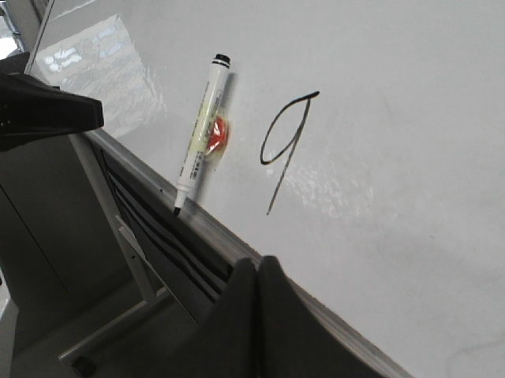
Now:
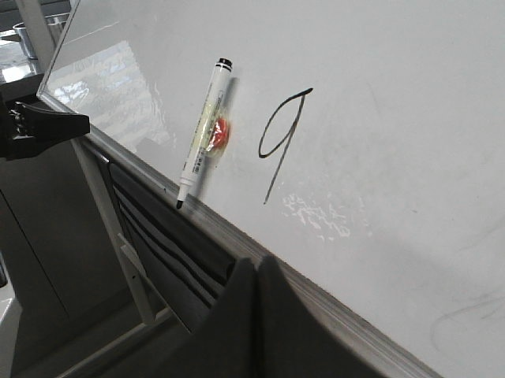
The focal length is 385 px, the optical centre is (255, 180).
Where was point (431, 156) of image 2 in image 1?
[450, 177]
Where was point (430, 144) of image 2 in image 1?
[449, 163]
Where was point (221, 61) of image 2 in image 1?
[218, 57]
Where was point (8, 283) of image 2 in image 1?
[3, 282]
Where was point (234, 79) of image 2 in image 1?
[233, 75]
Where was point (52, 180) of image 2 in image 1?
[45, 161]
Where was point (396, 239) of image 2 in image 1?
[410, 265]
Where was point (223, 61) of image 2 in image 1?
[221, 57]
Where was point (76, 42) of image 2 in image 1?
[62, 21]
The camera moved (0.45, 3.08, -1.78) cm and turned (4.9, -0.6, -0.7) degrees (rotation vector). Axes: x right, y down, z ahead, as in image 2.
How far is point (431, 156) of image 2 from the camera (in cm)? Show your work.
Same point in image 1: (450, 177)
Lens distortion: small
Without the rotation = (450, 177) rotated by (-4.9, 0.6, 0.7) degrees = (456, 212)
Shift in y = 212 - 156 = 56 px
Pixels from centre = 212 - 180 = 32 px
Depth = (focal length × move down - pixels from centre × move ahead) / shift = (385 × 3.08 - 32 × (-1.78)) / 56 = (1185.8 - (-56.96)) / 56 = 1242.76 / 56 = 22.2 cm
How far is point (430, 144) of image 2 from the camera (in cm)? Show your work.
Same point in image 1: (449, 163)
Lens distortion: small
Without the rotation = (449, 163) rotated by (-4.9, 0.6, 0.7) degrees = (454, 198)
Shift in y = 198 - 144 = 54 px
Pixels from centre = 198 - 180 = 18 px
Depth = (focal length × move down - pixels from centre × move ahead) / shift = (385 × 3.08 - 18 × (-1.78)) / 54 = (1185.8 - (-32.04)) / 54 = 1217.84 / 54 = 22.6 cm
